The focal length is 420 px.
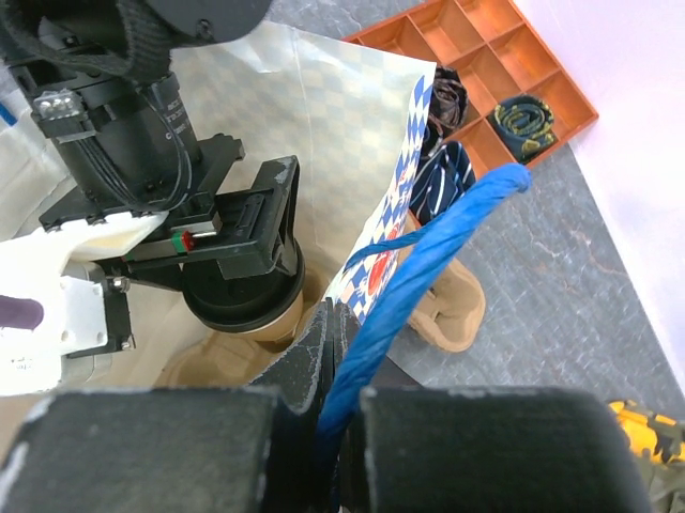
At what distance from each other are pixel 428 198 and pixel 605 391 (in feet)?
1.15

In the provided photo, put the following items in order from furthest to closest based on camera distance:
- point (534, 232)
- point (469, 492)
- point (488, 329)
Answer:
point (534, 232), point (488, 329), point (469, 492)

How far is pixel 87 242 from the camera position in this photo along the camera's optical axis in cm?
15.0

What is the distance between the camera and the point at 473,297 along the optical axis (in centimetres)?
46.2

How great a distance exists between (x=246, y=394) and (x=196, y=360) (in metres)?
0.36

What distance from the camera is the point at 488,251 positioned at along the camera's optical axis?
0.54 metres

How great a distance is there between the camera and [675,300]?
0.56 meters

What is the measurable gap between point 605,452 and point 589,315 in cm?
61.9

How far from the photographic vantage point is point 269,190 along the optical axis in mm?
207

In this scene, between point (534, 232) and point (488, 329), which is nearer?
point (488, 329)

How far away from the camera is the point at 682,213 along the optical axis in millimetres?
521

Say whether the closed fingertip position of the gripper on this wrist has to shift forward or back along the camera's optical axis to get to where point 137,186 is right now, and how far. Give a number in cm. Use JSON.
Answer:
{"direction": "forward", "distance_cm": 2.7}

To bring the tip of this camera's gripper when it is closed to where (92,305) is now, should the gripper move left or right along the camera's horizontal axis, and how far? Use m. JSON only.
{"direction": "left", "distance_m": 0.075}

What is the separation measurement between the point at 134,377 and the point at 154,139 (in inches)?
11.02

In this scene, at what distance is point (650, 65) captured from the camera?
50.9 centimetres

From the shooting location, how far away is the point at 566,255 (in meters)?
0.57

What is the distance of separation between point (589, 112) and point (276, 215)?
1.895 feet

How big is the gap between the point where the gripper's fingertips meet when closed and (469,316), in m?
0.34

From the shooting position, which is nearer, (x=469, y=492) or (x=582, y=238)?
(x=469, y=492)

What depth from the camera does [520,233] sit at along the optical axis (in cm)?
56.3

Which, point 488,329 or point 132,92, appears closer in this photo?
point 132,92

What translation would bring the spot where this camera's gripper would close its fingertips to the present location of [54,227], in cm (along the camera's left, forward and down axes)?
(11.6, 2.2, -3.3)

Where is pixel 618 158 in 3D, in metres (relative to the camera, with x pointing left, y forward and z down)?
(-0.385, 0.575, -0.137)

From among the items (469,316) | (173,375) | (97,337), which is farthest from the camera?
(469,316)

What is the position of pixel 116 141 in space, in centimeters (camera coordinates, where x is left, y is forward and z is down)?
(8.9, 16.5, -4.6)

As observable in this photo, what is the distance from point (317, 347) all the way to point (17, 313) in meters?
0.09

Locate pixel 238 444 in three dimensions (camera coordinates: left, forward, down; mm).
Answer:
(8, 31, 14)
